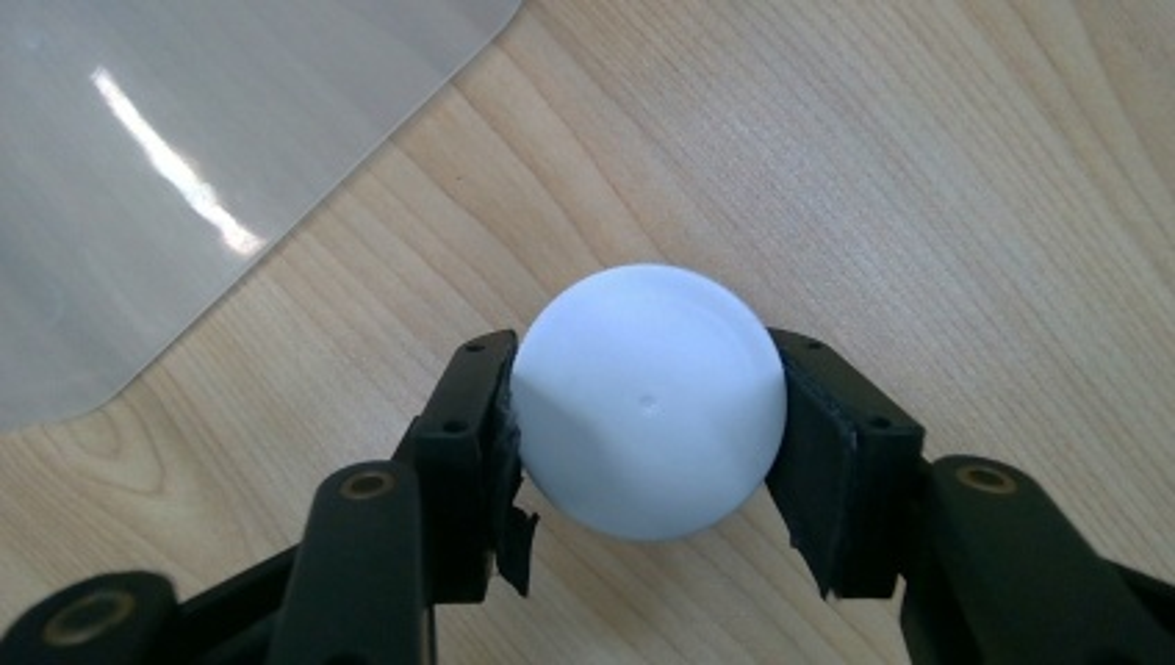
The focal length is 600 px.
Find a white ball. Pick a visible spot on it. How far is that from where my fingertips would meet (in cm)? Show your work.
Where the fingertips would meet: pixel (634, 367), depth ≈ 11.2 cm
White ball: pixel (647, 380), depth ≈ 8.4 cm
Ahead = object depth − fingertip depth = 8.4 − 11.2 = -2.8 cm
Right of the fingertips ≈ 0.0 cm
Down from the fingertips ≈ 0.0 cm
Total distance = √(ahead² + right² + down²) = √((-2.8)² + 0.0² + 0.0²) = 2.8 cm
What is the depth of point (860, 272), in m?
0.139
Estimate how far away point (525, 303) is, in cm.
13.9
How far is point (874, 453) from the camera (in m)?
0.069
